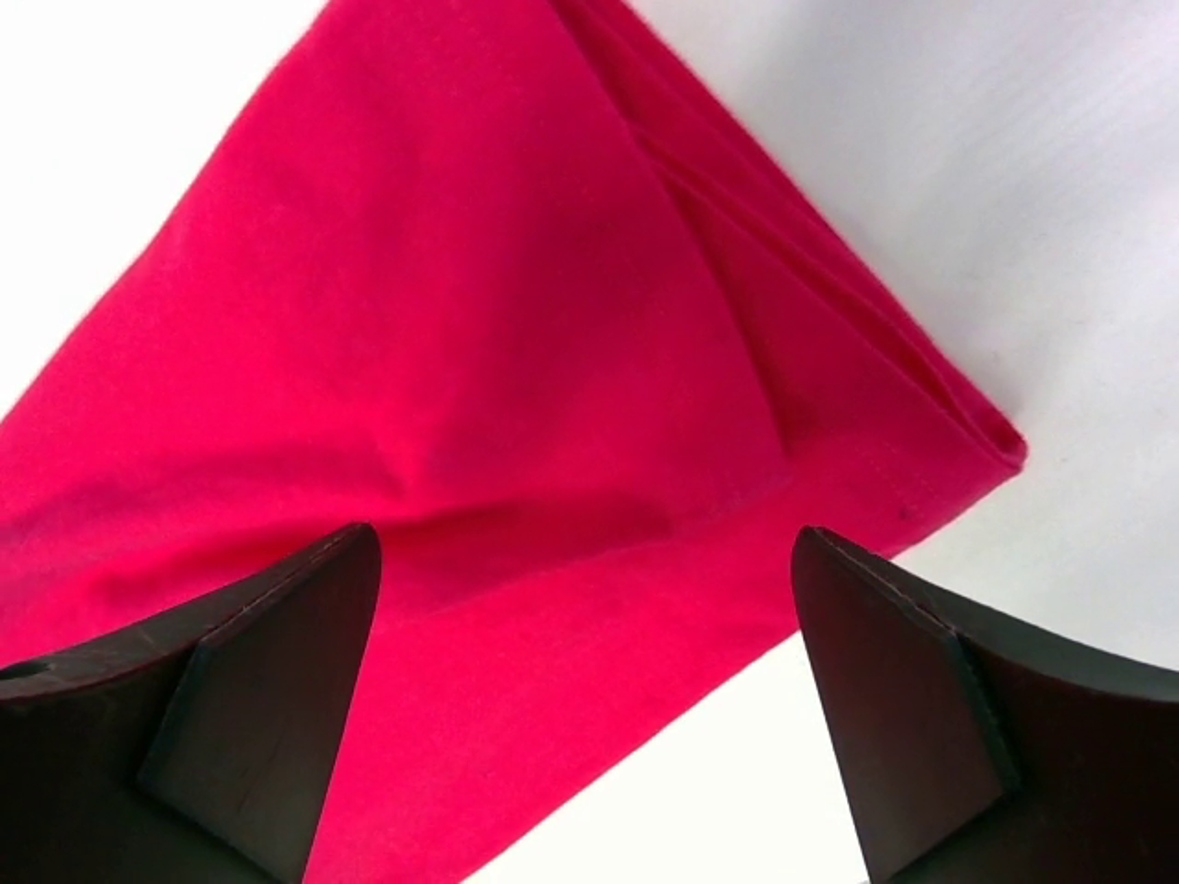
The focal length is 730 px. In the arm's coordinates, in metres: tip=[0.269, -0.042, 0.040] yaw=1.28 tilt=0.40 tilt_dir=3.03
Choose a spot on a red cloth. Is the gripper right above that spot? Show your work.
Red cloth: at (485, 295)
Going straight down, the gripper lands at: (583, 453)
Offset right in the image ≈ -0.022 m
Offset up in the image ≈ 0.038 m
Image right, in the arm's axes = (cos(yaw), sin(yaw)) = (cos(1.28), sin(1.28)) = (0.287, 0.958)
Image up, in the arm's axes = (-sin(yaw), cos(yaw)) = (-0.958, 0.287)
Move = offset right × image right + offset up × image up = -0.022 × (0.287, 0.958) + 0.038 × (-0.958, 0.287) = (-0.043, -0.010) m
New position = tip + move = (0.269, -0.042) + (-0.043, -0.010) = (0.226, -0.052) m
Distance to move = √((-0.043)² + (-0.010)²) = 0.044 m
Lined up (within 0.02 m)? 0.044 ≥ 0.02, so no
